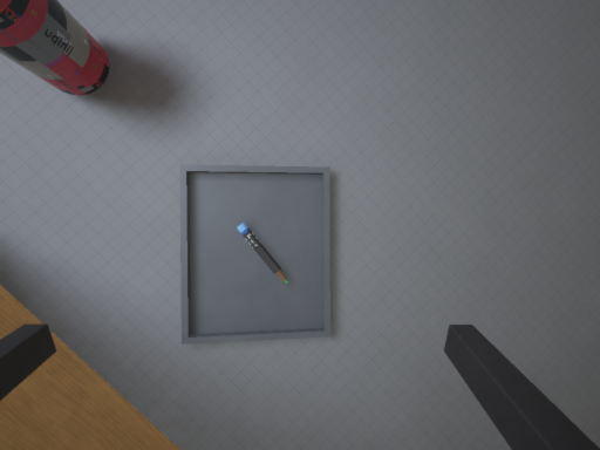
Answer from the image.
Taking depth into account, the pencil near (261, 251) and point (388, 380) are 8.9 inches apart.
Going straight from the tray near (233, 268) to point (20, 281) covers 8.9 inches.
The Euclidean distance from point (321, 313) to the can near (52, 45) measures 14.2 inches.
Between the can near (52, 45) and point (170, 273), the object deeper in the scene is point (170, 273).
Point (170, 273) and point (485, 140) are 16.6 inches apart.
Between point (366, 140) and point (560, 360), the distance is 15.5 inches.
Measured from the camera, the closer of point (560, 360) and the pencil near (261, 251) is the pencil near (261, 251).
